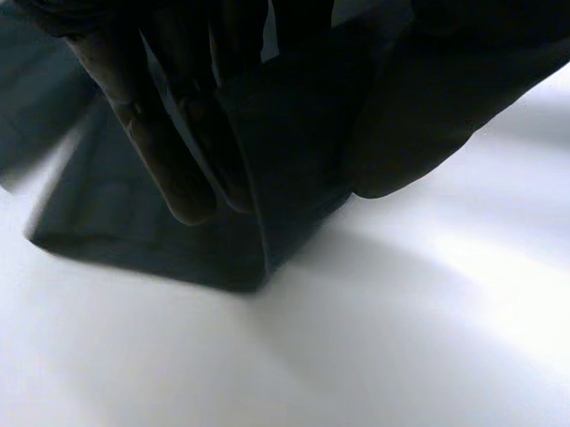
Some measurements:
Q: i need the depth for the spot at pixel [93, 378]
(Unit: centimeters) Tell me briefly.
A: From the viewpoint of this photo, the spot at pixel [93, 378] is 33.8 cm away.
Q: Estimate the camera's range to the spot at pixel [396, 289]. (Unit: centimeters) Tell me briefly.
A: From the viewpoint of this photo, the spot at pixel [396, 289] is 33.5 cm away.
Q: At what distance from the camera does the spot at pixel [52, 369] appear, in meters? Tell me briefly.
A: The spot at pixel [52, 369] has a depth from the camera of 0.347 m.
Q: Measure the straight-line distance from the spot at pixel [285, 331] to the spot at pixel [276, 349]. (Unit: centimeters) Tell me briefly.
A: Between the spot at pixel [285, 331] and the spot at pixel [276, 349], the distance is 1.7 cm.
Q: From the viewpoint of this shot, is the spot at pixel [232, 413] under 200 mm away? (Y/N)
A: N
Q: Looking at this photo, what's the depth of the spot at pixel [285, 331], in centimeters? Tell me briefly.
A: Relative to the camera, the spot at pixel [285, 331] sits at a depth of 33.2 cm.
